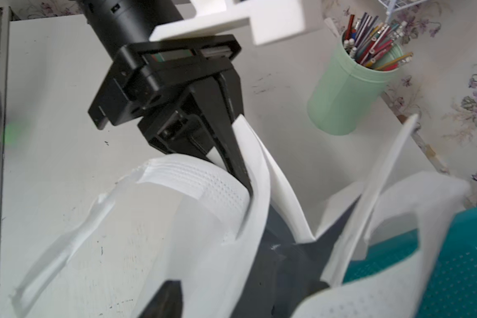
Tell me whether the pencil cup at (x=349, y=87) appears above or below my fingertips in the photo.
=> In the photo, the pencil cup at (x=349, y=87) is above the fingertips.
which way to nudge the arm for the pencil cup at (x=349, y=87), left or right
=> To line up with the pencil cup at (x=349, y=87), the gripper must shift right.
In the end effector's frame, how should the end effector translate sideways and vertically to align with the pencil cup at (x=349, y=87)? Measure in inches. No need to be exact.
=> Aligning the claw with the pencil cup at (x=349, y=87) in the gripper's frame takes 7 in to the right and 2 in down.
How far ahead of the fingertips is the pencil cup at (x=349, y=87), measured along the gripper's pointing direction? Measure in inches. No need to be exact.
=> The along-axis distance from the fingertips to the pencil cup at (x=349, y=87) works out to 15 in.
